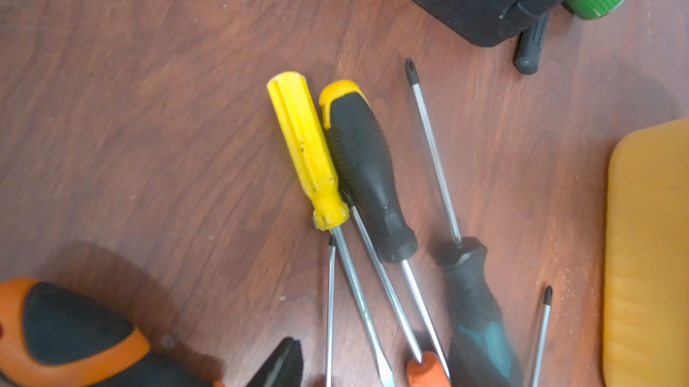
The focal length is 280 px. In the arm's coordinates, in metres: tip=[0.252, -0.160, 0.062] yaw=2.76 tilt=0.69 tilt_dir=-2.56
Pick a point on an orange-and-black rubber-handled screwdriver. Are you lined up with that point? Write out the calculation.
Orange-and-black rubber-handled screwdriver: at (64, 347)
Where the gripper would land, going straight down: (334, 297)
Error right in the picture ~ -0.091 m
Error up in the picture ~ 0.004 m
Picture right, in the arm's axes = (cos(yaw), sin(yaw)) = (cos(2.76), sin(2.76)) = (-0.928, 0.372)
Picture up, in the arm's axes = (-sin(yaw), cos(yaw)) = (-0.372, -0.928)
Move = error right * picture right + error up * picture up = -0.091 * (-0.928, 0.372) + 0.004 * (-0.372, -0.928) = (0.083, -0.038) m
New position = tip + move = (0.252, -0.160) + (0.083, -0.038) = (0.335, -0.198) m
Length of the move = sqrt(0.083**2 + (-0.038)**2) = 0.091 m
Lined up (within 0.02 m)? 0.091 >= 0.02, so no
